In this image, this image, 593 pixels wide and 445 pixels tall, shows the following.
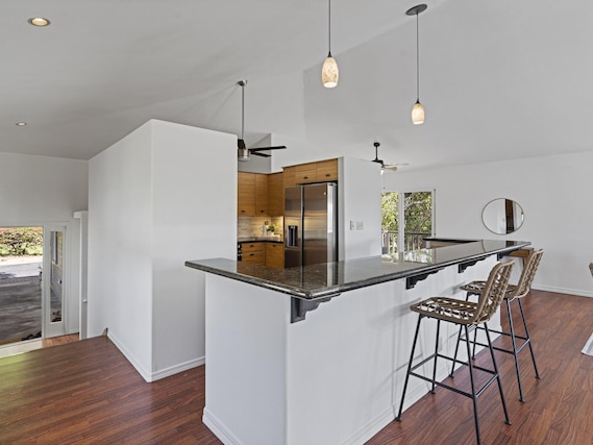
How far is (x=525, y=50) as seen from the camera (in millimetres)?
3416

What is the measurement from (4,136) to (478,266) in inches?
240

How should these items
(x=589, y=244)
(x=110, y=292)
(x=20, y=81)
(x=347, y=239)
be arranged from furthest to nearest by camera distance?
(x=589, y=244)
(x=347, y=239)
(x=110, y=292)
(x=20, y=81)

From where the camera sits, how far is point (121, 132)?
15.6 ft

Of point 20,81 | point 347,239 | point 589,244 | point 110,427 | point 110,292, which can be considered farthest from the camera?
point 589,244

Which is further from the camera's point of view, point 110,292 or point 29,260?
point 29,260

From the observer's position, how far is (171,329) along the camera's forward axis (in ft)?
9.45

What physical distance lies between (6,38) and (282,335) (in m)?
2.44

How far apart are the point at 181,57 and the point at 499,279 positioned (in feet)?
9.86

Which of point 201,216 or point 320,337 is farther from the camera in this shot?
point 201,216

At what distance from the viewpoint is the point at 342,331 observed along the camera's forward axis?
1.86m

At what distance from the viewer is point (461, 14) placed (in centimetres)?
311

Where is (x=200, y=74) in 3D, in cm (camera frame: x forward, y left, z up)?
(345, 98, 152)

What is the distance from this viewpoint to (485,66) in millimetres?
3762

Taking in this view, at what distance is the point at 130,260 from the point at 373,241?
10.6ft

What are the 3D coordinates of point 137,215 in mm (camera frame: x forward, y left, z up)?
(3038, 1441, 65)

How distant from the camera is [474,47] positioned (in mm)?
3518

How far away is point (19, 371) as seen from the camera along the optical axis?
2.87 meters

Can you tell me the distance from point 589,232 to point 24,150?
9190 millimetres

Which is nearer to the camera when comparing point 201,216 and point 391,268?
point 391,268

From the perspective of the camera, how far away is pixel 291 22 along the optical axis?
271 cm

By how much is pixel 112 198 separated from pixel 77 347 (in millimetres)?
1574

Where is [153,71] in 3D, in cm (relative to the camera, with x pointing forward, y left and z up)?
(306, 130, 138)
